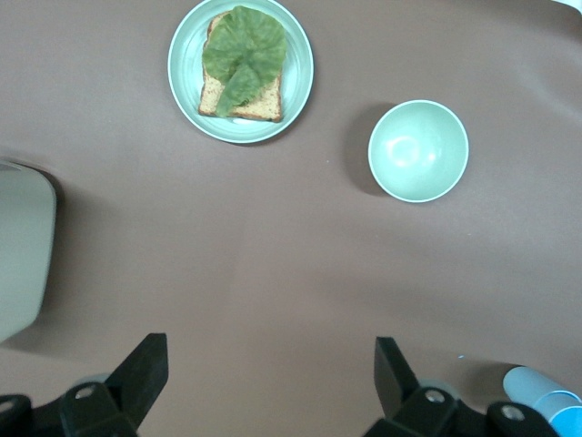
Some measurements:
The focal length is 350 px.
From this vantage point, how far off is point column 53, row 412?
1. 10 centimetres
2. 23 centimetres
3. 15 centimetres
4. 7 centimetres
1
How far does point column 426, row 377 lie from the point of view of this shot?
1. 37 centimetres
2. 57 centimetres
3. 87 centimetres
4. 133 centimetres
2
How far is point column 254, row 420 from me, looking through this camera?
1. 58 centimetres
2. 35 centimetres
1
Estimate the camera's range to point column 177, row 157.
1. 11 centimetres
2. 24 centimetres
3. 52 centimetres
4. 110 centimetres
3
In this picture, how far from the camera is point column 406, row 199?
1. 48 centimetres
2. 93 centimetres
1
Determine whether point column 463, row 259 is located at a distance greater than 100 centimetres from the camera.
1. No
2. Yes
1
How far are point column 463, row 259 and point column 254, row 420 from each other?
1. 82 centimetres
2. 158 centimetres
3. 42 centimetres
3
